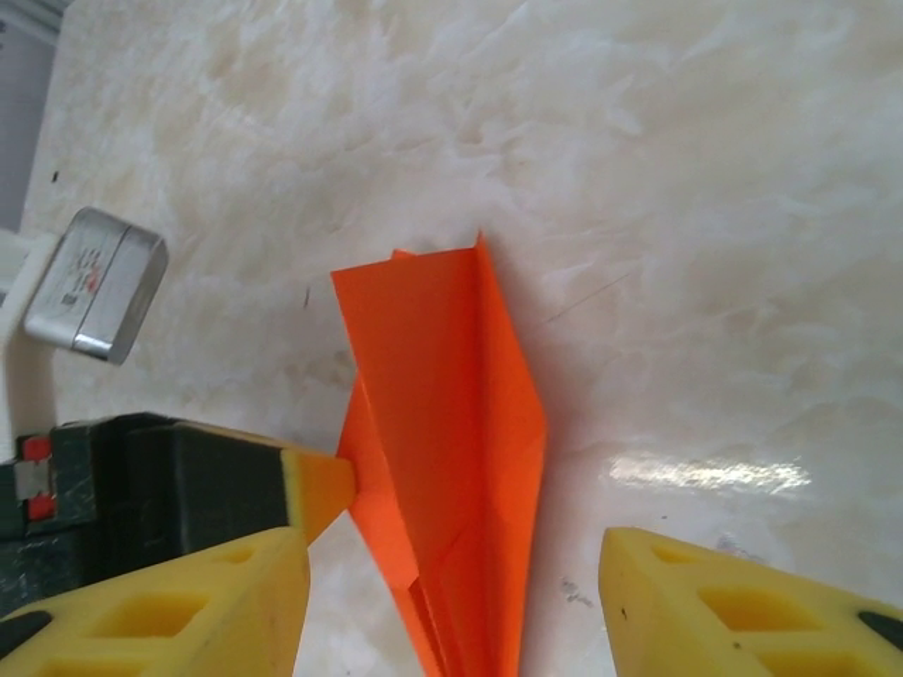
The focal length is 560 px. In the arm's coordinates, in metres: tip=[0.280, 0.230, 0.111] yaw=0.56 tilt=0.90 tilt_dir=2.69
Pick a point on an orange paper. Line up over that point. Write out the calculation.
Orange paper: pixel (443, 436)
Spot straight below the gripper: (634, 528)
Offset right in the picture: about -0.053 m
Offset up in the picture: about 0.030 m
Picture right, in the arm's axes = (cos(yaw), sin(yaw)) = (cos(0.56), sin(0.56)) = (0.847, 0.531)
Picture up, in the arm's axes = (-sin(yaw), cos(yaw)) = (-0.531, 0.847)
Move = offset right * picture right + offset up * picture up = -0.053 * (0.847, 0.531) + 0.030 * (-0.531, 0.847) = (-0.061, -0.003) m
Target = tip + move = (0.280, 0.230) + (-0.061, -0.003) = (0.219, 0.227) m
Distance to move = sqrt((-0.061)^2 + (-0.003)^2) = 0.061 m
Lined up before moving (within 0.02 m)? 0.061 >= 0.02, so no
